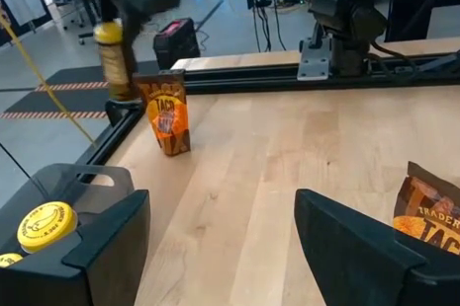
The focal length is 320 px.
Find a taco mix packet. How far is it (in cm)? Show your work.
Location: (162, 90)
Opposite edges: (159, 74), (165, 153)
Apparent size = √((165 − 159)² + (153 − 74)²) = 79 px
Physical size ≈ 11.9 cm
Depth = focal length × physical size / apparent size = 320 × 11.9 / 79 = 48.2 cm
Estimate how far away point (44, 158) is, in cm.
232.1
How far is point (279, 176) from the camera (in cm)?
41.1
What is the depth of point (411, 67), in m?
0.51
